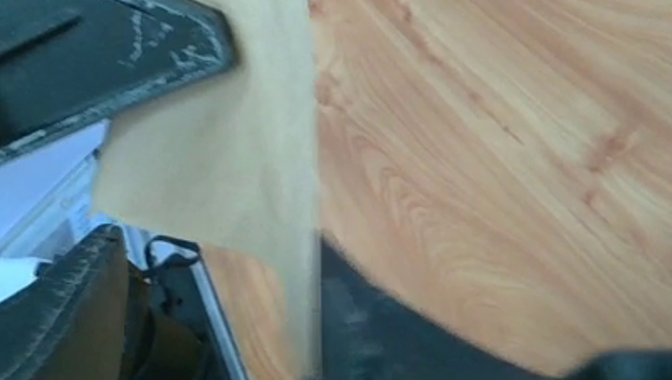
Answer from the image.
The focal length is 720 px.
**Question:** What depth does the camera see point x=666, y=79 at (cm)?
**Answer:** approx. 46.5 centimeters

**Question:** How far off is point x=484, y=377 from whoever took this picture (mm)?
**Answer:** approx. 76 millimeters

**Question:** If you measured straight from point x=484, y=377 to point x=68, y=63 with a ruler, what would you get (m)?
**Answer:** approx. 0.119 meters

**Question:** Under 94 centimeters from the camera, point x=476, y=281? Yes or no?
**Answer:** yes

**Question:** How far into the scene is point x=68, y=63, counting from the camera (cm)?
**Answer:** approx. 15.6 centimeters

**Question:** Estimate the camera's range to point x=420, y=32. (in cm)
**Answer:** approx. 58.9 centimeters

